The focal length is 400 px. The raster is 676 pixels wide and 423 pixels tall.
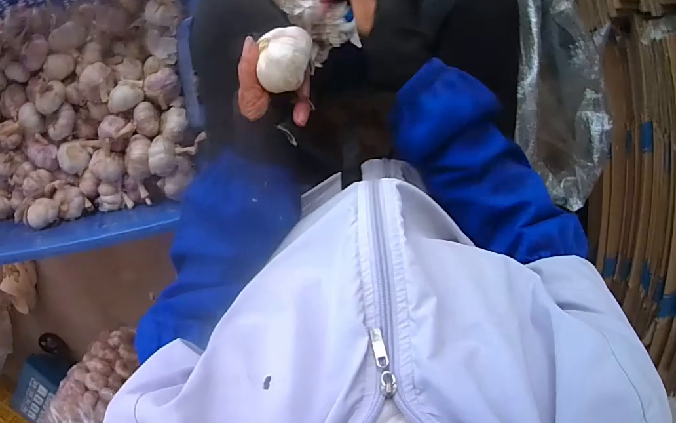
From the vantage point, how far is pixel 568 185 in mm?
499

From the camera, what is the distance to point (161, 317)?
1.139ft

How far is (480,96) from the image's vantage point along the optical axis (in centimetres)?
33.7

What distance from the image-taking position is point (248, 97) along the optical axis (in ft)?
1.056

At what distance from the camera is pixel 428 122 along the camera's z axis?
0.332 metres

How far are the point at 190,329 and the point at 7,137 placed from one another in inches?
18.18

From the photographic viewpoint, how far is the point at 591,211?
773 millimetres

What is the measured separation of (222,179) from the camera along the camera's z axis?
0.347 meters

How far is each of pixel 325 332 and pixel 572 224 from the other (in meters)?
0.246

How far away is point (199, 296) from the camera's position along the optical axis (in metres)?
0.353

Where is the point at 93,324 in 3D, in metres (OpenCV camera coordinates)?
(-0.758, 0.394, 1.092)

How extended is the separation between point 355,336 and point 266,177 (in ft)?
0.593

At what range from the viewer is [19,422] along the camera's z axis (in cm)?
108.5

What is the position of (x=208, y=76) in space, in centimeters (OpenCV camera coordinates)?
(-15.7, -16.6, 45.6)

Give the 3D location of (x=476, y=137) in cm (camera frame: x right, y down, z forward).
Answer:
(12.2, -5.9, 33.1)
